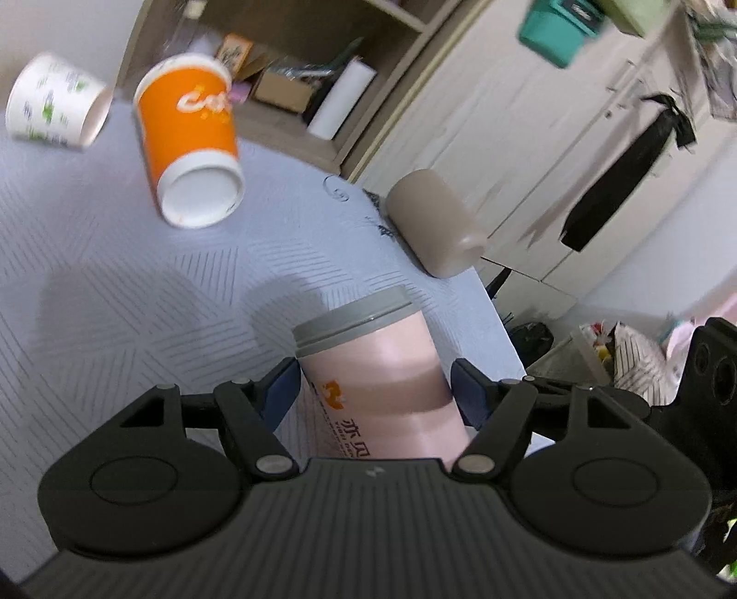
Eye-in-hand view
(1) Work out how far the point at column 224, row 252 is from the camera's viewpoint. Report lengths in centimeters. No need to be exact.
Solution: 22
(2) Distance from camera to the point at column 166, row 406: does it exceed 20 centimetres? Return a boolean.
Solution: false
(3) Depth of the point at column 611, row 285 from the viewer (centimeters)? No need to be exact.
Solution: 117
